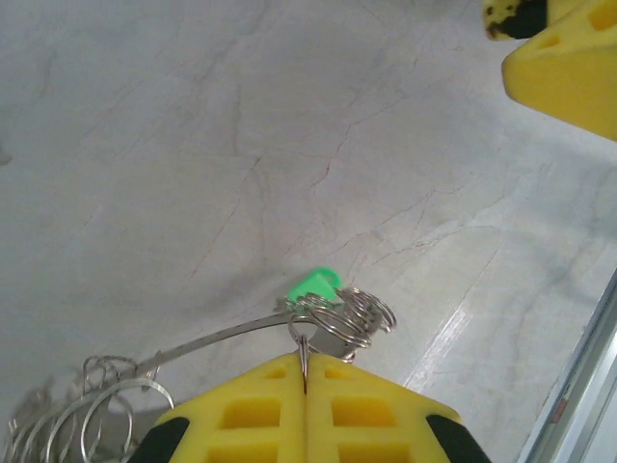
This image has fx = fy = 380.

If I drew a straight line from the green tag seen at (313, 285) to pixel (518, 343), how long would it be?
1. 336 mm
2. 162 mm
2
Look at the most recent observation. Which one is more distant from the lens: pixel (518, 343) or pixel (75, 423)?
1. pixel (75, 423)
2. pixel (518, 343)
2
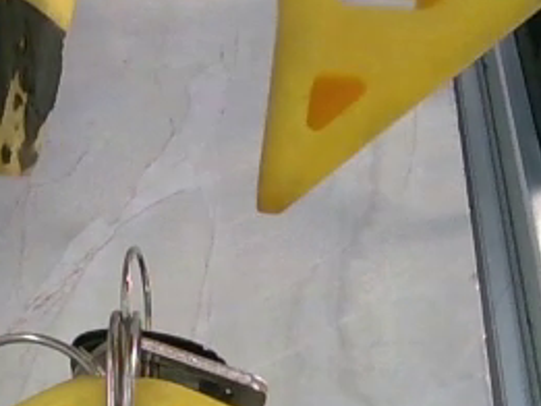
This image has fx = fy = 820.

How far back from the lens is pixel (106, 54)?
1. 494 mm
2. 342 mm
2
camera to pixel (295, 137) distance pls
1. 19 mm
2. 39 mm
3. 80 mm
3
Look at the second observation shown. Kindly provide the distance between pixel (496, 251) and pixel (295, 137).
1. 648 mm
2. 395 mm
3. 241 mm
3
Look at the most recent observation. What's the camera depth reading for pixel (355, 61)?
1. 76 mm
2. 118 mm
1
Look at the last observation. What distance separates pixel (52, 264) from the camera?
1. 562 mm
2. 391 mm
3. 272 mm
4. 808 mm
3
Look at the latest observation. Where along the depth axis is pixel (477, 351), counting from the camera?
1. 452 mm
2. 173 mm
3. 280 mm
3
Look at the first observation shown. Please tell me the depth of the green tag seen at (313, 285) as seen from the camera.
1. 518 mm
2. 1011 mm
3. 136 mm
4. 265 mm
4
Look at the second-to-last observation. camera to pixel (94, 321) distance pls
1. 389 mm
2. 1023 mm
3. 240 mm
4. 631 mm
3
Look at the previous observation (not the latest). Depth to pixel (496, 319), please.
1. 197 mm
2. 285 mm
2
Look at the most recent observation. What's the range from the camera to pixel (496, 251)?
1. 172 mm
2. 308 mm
2
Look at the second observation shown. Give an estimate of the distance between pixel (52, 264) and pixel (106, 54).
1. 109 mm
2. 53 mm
1
